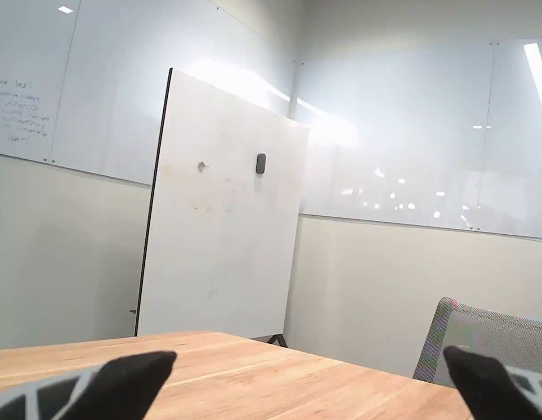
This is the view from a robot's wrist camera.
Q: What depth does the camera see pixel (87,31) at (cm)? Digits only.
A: 216
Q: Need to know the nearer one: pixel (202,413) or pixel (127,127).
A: pixel (202,413)
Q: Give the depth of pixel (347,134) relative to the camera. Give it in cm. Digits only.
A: 316
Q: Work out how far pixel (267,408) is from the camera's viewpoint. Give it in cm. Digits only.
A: 68
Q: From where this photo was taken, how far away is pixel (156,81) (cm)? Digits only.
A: 249
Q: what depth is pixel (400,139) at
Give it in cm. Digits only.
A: 289
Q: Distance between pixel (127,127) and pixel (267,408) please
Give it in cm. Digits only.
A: 202
